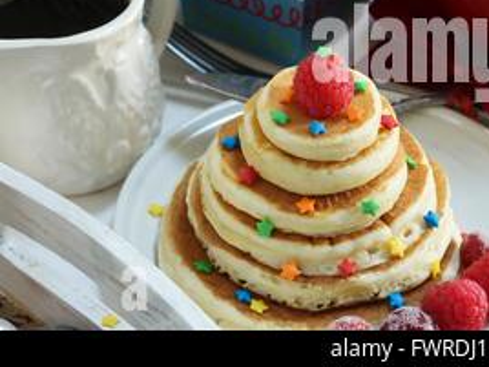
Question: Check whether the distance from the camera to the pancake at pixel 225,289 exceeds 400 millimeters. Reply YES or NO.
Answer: YES

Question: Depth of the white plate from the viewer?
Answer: ~727 millimeters

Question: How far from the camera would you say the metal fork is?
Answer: ~733 millimeters

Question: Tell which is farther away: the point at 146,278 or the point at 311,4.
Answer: the point at 311,4

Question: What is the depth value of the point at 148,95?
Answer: ~701 millimeters

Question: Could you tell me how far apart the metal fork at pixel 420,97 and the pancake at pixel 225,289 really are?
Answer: ~119 millimeters

